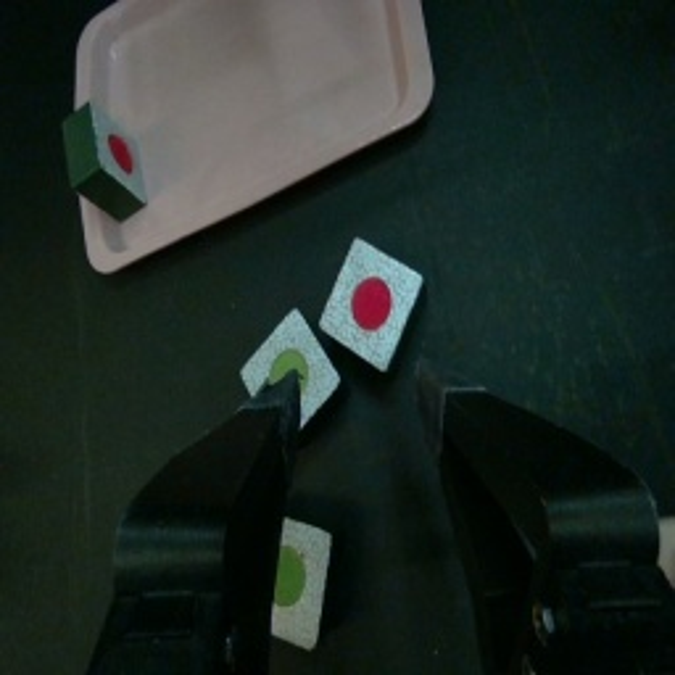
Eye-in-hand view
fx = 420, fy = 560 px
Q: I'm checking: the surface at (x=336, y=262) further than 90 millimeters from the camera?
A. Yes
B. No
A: A
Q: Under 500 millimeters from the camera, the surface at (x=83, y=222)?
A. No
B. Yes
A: B
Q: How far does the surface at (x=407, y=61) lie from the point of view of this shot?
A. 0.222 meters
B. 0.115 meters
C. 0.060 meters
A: A
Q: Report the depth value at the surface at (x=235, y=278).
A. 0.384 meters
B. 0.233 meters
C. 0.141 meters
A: B
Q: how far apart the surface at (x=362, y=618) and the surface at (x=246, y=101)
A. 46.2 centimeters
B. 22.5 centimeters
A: B
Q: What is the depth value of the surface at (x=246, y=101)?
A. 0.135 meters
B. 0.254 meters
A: B
